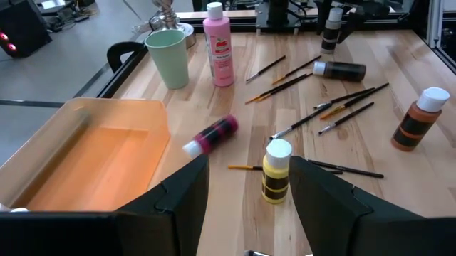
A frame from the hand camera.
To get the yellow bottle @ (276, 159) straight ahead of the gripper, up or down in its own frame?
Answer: down
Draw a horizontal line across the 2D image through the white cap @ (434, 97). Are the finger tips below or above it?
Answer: below
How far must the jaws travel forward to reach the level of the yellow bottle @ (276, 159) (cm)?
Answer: 12.4
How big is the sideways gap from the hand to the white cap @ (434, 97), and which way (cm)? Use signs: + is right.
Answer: 24.8
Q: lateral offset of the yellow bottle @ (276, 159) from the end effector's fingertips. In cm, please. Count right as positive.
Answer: 3.9
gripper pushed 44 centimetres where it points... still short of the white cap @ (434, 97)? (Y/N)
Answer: N
